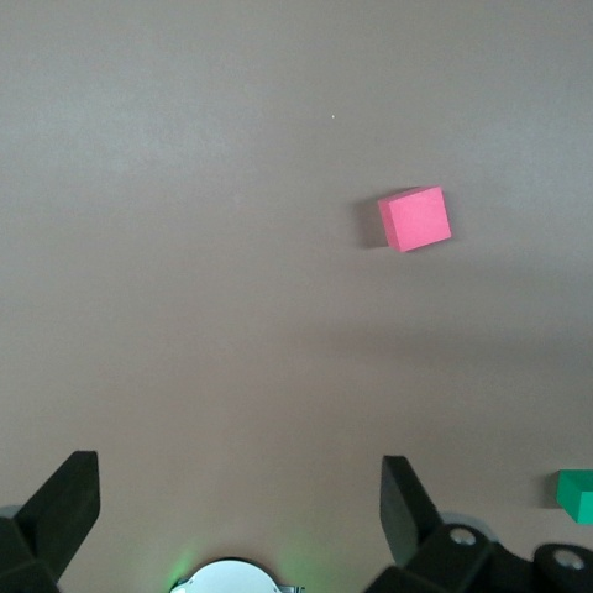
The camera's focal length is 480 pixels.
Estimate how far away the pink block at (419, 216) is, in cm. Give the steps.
True size ≈ 6.8 cm
Endpoints: (385, 227), (445, 209)
Apparent size = √((445 − 385)² + (227 − 209)²) = 63 px
Depth = focal length × true size ÷ apparent size = 480 × 6.8 ÷ 63 = 51.8 cm
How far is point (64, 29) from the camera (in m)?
0.55
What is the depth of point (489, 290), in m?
0.61
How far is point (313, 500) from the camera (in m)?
0.69
